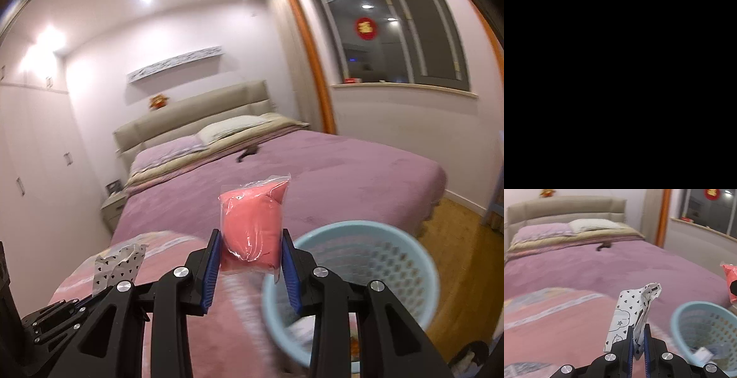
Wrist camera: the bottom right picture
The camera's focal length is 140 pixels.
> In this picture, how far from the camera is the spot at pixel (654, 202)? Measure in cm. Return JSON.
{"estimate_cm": 213.8}
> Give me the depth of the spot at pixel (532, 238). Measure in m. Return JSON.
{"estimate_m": 1.235}
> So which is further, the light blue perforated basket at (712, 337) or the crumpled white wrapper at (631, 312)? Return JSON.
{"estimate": "light blue perforated basket"}
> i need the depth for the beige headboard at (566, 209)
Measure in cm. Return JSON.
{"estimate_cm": 170.9}
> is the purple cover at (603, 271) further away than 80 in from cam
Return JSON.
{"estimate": false}
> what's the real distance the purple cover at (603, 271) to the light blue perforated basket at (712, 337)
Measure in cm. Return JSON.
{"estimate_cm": 74.3}
